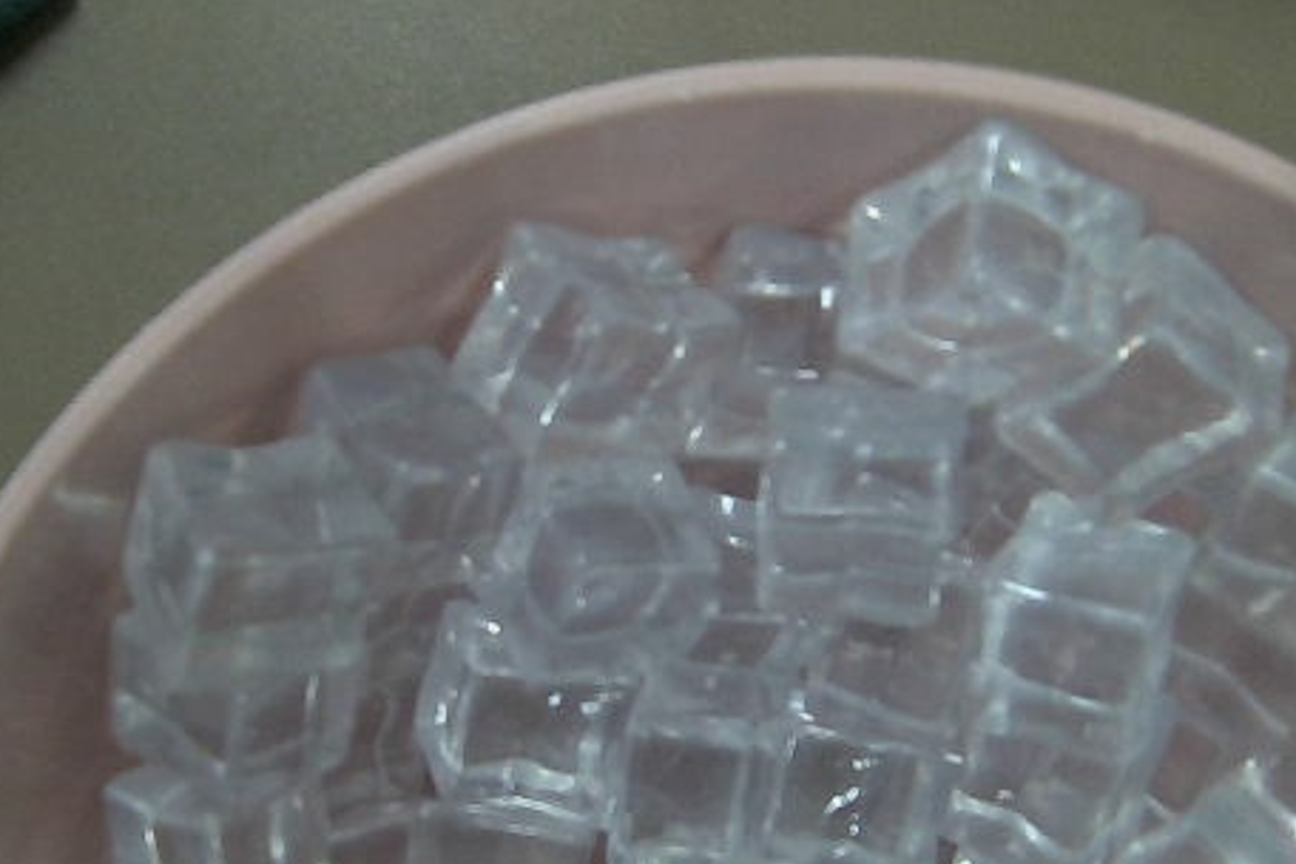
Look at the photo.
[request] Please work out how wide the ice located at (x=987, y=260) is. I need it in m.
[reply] To fit around the ice located at (x=987, y=260), the fingers should spread 0.029 metres.
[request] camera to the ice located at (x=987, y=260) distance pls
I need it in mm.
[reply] From where the picture was taken, the ice located at (x=987, y=260) is about 141 millimetres away.
